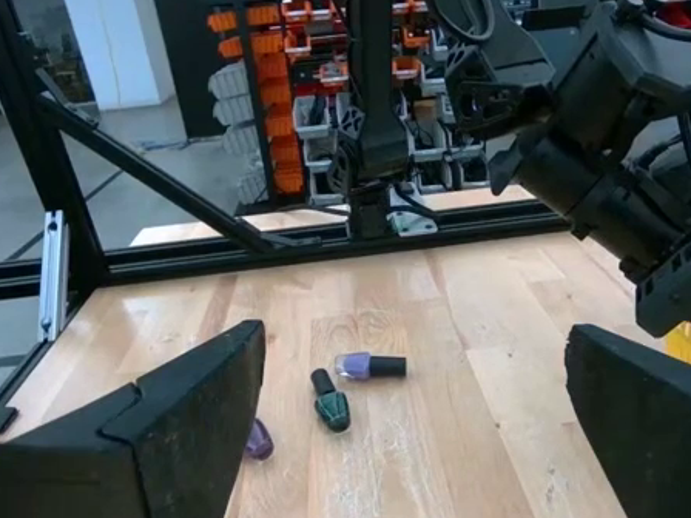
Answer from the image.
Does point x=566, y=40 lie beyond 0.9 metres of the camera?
yep
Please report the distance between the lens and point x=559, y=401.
0.38 metres
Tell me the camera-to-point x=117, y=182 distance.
3.63 metres
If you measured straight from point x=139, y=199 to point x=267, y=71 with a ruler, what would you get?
1.41 metres
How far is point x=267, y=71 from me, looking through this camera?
2.40 metres
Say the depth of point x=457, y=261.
0.59 metres
